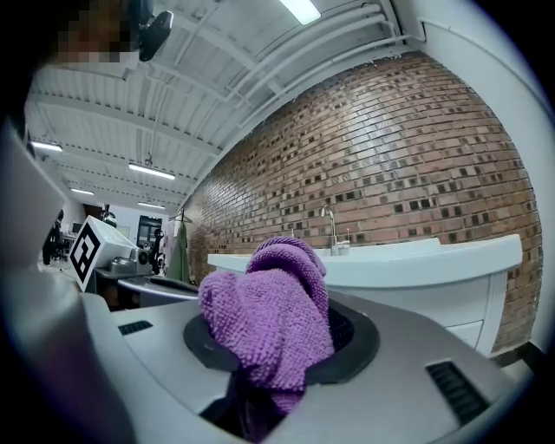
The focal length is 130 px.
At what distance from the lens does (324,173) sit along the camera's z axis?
0.812 meters

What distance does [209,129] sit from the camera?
1.931 meters

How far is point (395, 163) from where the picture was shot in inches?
21.04

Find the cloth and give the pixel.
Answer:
[273,325]

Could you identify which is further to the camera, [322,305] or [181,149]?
[181,149]

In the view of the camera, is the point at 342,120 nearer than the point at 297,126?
Yes

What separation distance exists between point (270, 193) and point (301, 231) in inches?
18.15

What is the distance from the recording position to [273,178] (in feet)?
3.694

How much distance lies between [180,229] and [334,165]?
7.972ft

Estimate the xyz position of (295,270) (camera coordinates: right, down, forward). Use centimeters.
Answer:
(0.9, 2.8, 7.2)

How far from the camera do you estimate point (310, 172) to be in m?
0.883

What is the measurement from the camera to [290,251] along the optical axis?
0.082 metres

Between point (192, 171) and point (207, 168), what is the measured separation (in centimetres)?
89.8

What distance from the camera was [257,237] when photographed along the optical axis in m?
1.138

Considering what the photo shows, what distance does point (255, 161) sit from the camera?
137.0 centimetres

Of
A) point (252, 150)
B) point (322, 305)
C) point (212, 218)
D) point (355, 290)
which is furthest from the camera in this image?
point (212, 218)

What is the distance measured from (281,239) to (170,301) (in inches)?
4.72

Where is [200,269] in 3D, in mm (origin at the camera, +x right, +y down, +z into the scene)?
(-1388, 818, 2032)
